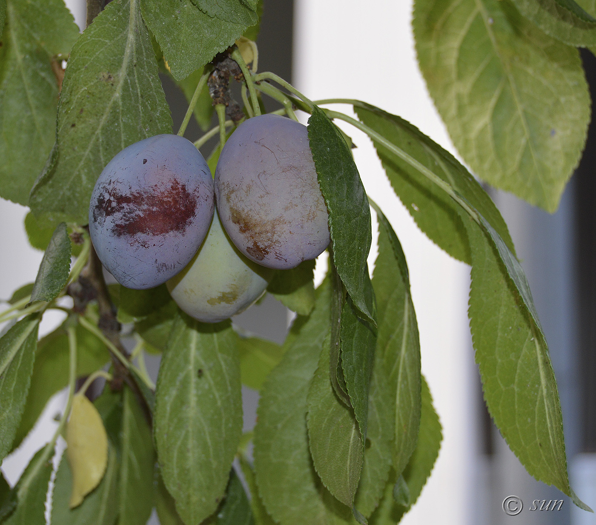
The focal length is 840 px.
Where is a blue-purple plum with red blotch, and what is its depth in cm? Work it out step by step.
Position in the image: (271, 193)
Opposite edges: (254, 117), (287, 267)
Apparent span = √((287 − 254)² + (267 − 117)²) = 154 px
True span ≈ 4.0 cm
Distance = focal length × true span ÷ apparent span = 840 × 4.0 ÷ 154 = 21.8 cm
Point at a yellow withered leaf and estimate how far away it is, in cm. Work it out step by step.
Position in the image: (85, 448)
Opposite edges: (78, 505), (85, 397)
Apparent span = √((85 − 78)² + (505 − 397)²) = 108 px
True span ≈ 3.8 cm
Distance = focal length × true span ÷ apparent span = 840 × 3.8 ÷ 108 = 29.6 cm
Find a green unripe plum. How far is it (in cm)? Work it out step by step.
Position in the image: (217, 280)
Opposite edges: (181, 308), (245, 257)
Apparent span = √((245 − 181)² + (308 − 257)²) = 82 px
True span ≈ 2.4 cm
Distance = focal length × true span ÷ apparent span = 840 × 2.4 ÷ 82 = 24.6 cm
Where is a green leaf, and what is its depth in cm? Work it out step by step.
Position in the image: (517, 362)
Opposite edges: (474, 223), (579, 505)
Apparent span = √((579 − 474)² + (505 − 223)²) = 301 px
True span ≈ 9.3 cm
Distance = focal length × true span ÷ apparent span = 840 × 9.3 ÷ 301 = 26.0 cm
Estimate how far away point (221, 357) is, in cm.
29.5
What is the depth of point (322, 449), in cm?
24.5
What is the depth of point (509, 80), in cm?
34.1
